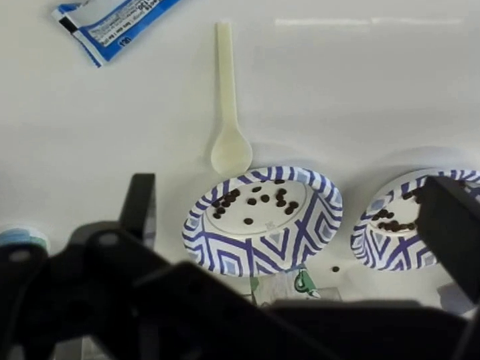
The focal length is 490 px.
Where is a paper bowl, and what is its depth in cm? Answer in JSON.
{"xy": [254, 237], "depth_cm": 50.7}
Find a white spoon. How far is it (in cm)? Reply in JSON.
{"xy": [233, 150], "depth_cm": 43.0}
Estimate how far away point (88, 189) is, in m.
0.442
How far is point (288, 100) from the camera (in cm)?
40.3
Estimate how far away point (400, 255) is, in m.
0.522
